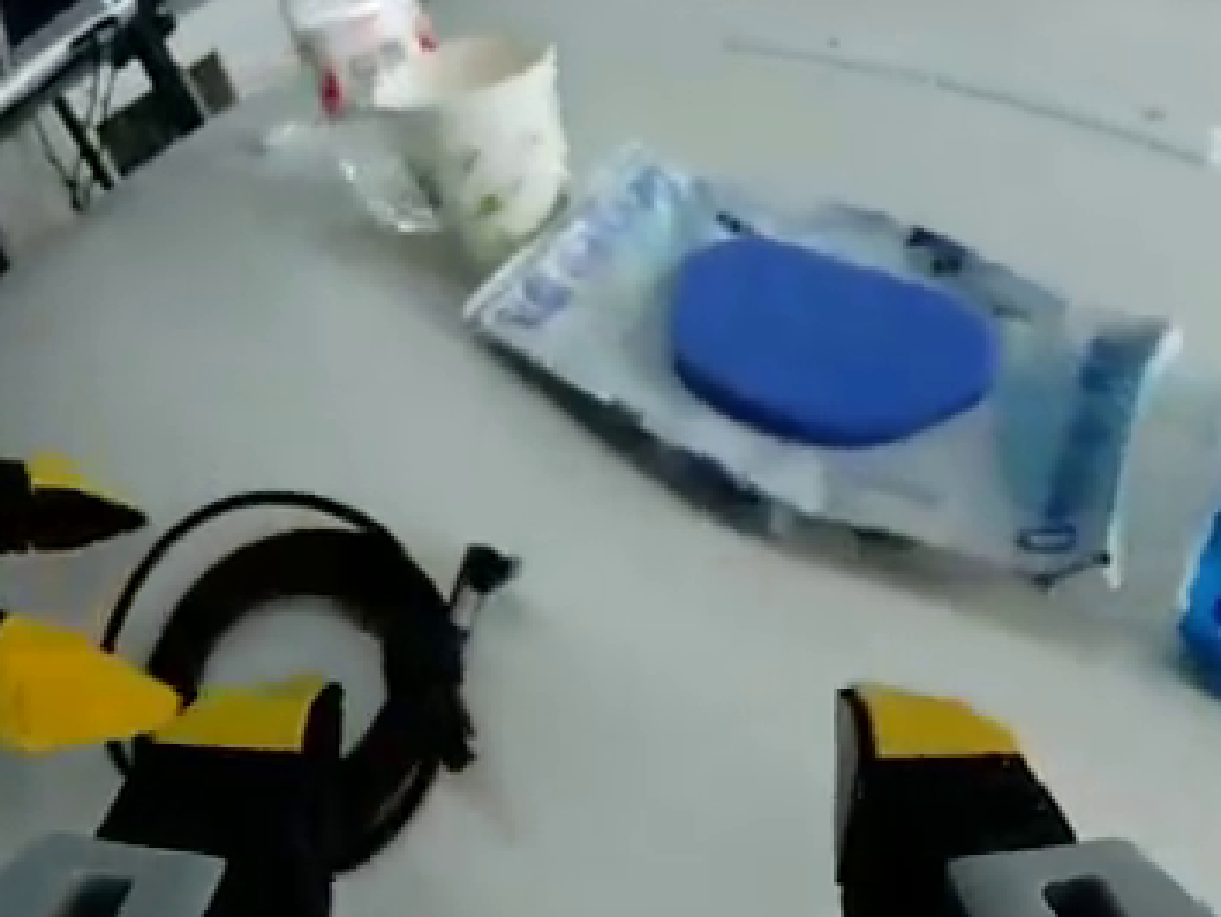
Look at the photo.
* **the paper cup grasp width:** 5.8 cm.
